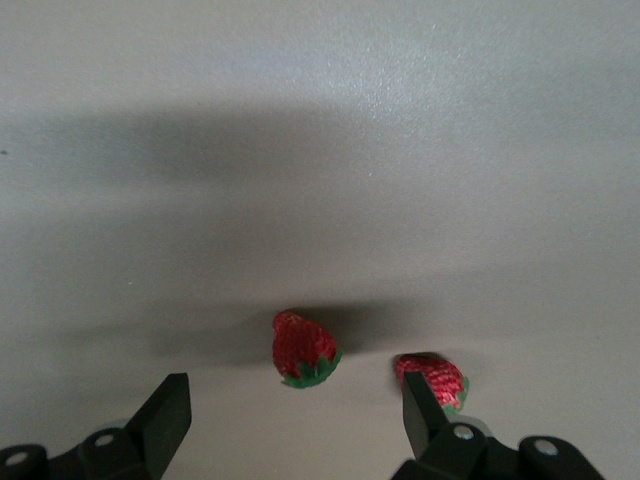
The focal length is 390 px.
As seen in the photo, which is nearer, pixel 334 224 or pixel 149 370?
pixel 334 224

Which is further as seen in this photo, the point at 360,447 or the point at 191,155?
the point at 360,447

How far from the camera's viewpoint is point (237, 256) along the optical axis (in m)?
0.18

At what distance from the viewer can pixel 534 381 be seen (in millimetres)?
212

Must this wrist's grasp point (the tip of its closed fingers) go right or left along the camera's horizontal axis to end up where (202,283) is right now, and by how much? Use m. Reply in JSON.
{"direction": "left", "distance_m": 0.048}

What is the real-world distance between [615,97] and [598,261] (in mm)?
77

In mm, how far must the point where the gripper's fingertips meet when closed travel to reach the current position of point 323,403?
57

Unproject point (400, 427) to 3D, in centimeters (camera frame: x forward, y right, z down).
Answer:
(21.9, 4.4, 10.6)

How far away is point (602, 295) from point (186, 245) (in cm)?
21.0

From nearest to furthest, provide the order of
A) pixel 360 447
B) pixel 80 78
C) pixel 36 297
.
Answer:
pixel 80 78 → pixel 36 297 → pixel 360 447

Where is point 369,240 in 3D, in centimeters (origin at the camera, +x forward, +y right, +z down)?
(18.4, 2.2, -0.1)

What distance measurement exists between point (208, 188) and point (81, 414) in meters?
0.15

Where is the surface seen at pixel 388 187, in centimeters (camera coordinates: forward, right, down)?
(17.7, 3.0, -2.5)

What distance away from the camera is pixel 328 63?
160 mm

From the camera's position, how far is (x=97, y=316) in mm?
191

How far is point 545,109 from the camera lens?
0.17m

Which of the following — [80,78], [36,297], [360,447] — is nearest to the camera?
[80,78]

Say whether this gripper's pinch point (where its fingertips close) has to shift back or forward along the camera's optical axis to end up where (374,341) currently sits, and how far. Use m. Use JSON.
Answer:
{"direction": "forward", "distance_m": 0.038}

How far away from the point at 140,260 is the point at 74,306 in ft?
0.14

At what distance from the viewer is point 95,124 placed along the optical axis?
0.16 meters

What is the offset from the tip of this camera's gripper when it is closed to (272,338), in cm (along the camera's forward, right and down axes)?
(3.5, -1.5, -1.0)

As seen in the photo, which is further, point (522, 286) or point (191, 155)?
point (522, 286)

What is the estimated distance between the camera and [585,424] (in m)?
0.22

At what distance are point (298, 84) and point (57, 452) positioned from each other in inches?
9.29

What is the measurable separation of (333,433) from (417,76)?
19.0cm

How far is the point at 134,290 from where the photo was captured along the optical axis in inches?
7.39

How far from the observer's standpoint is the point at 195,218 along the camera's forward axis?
0.18 metres
